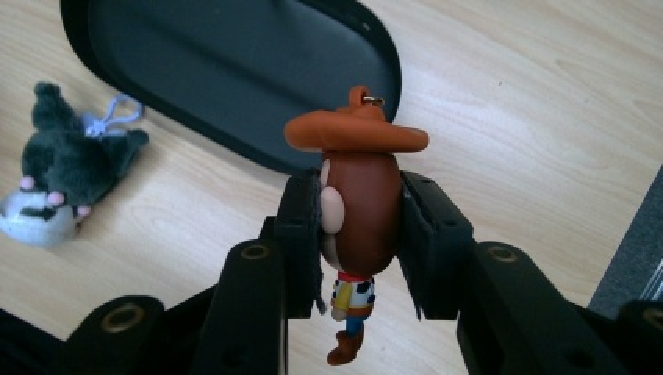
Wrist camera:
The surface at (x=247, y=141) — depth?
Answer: 303 millimetres
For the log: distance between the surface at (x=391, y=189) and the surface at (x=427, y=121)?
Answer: 226 millimetres
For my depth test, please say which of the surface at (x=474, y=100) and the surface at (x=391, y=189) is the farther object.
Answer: the surface at (x=474, y=100)
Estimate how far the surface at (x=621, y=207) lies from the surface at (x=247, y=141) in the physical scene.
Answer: 332 millimetres
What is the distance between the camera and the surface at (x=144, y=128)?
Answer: 308 millimetres
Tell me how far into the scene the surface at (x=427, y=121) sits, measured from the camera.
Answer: 299 millimetres
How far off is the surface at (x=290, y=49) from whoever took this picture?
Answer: 299 millimetres
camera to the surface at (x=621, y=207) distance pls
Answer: 294 millimetres
